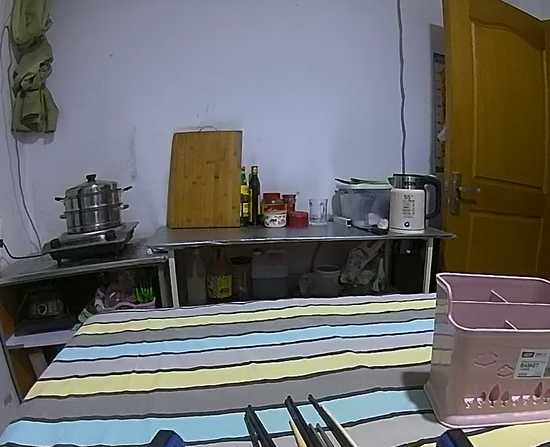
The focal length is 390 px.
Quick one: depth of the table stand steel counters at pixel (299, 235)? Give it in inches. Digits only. 60.4
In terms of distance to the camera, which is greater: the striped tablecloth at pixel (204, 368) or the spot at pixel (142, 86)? spot at pixel (142, 86)
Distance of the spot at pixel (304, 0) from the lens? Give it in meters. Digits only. 1.784
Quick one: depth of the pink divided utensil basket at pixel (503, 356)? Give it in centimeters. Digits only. 31.8
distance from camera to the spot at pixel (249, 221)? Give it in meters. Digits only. 1.853
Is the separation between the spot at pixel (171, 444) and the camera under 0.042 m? Nope.
